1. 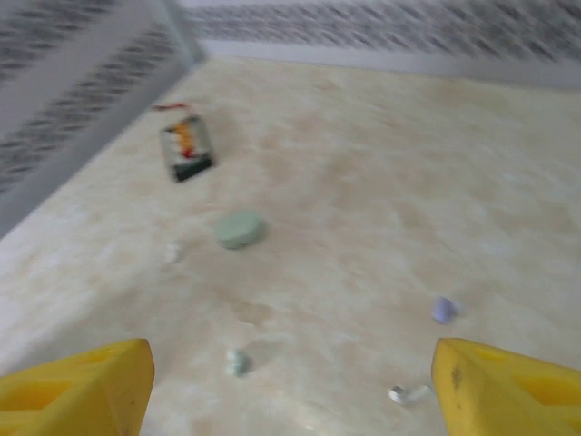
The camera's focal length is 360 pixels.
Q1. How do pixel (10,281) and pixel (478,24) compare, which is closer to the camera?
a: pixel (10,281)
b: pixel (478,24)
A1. b

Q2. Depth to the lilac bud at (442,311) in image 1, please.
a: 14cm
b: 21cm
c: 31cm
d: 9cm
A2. c

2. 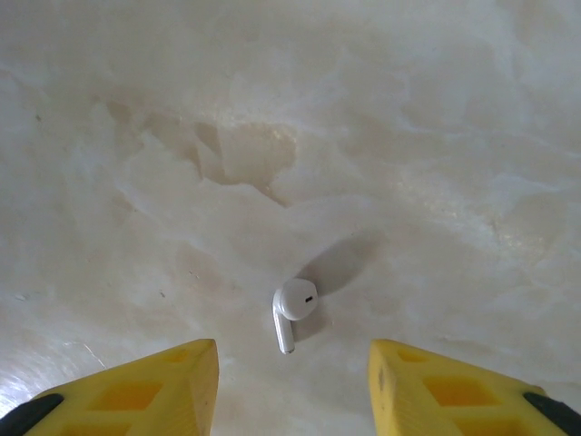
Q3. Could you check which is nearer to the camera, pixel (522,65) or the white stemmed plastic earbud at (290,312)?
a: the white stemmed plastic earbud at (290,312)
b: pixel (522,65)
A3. b

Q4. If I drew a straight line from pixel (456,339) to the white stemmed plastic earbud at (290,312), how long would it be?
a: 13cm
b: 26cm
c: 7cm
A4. c

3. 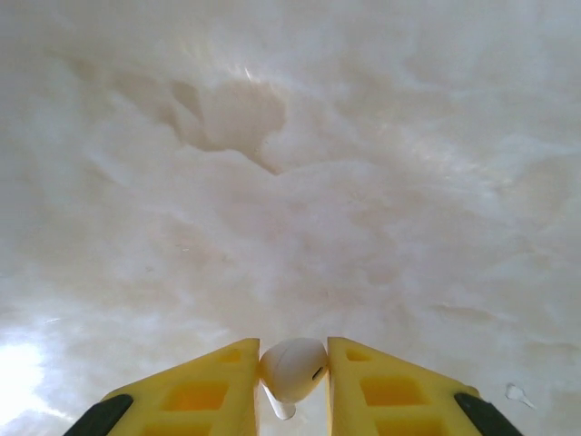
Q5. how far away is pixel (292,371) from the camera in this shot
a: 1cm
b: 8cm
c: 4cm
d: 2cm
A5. b

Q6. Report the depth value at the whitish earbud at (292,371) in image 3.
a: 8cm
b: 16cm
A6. a

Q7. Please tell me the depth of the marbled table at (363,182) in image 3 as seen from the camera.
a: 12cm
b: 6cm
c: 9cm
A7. a

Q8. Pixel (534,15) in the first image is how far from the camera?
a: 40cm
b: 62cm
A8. a

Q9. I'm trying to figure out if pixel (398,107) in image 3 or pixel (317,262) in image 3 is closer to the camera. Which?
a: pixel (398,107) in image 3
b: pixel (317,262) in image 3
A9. a

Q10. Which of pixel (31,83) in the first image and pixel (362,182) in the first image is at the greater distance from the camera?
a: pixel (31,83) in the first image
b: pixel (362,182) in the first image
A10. a

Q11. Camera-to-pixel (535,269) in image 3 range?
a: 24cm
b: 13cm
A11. b

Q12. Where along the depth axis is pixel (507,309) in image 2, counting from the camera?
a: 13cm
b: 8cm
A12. a

